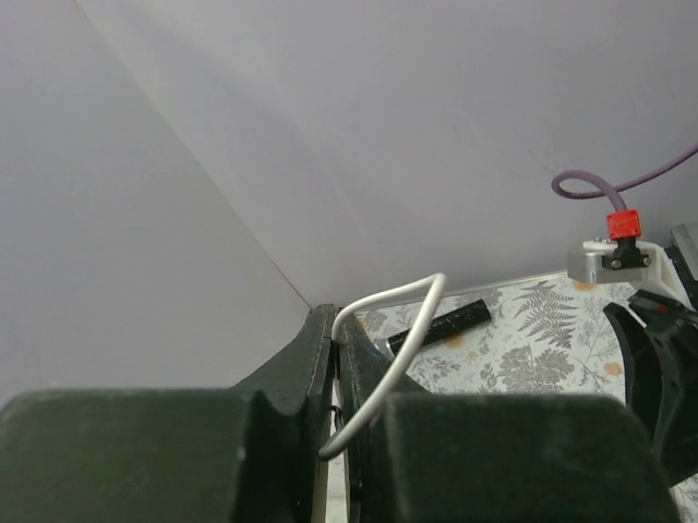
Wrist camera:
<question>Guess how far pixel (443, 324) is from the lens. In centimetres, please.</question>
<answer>Close to 75.7 cm.</answer>
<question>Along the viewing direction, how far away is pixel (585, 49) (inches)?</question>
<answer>It's roughly 22.0 in from the lens.</answer>
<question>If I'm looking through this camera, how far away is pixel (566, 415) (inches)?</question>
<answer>About 1.3 in from the camera.</answer>
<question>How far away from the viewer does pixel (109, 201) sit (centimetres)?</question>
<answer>68.4 cm, roughly.</answer>
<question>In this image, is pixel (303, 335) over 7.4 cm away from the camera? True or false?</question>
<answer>true</answer>
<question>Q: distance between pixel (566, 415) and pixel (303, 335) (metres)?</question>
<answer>It comes to 0.085 m.</answer>
